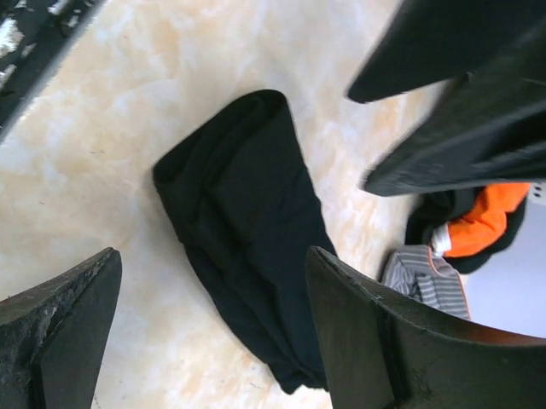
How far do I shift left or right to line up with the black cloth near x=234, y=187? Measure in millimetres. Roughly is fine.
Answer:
right by 9
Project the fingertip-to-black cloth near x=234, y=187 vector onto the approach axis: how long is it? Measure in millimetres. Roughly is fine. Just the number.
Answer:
34
